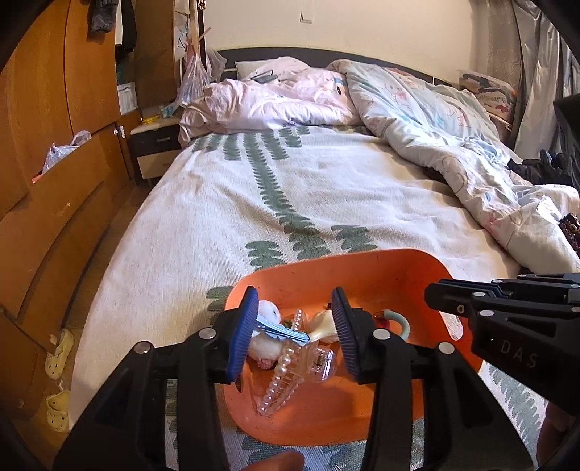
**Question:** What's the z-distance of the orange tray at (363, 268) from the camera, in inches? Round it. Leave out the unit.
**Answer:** 8

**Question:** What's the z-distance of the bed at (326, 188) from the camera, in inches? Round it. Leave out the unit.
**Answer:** 16

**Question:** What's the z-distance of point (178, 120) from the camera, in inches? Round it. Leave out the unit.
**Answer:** 42

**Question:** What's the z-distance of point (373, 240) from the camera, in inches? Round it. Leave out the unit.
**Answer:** 12

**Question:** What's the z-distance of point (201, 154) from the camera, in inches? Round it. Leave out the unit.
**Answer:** 23

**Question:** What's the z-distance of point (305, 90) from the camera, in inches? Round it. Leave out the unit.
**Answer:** 32

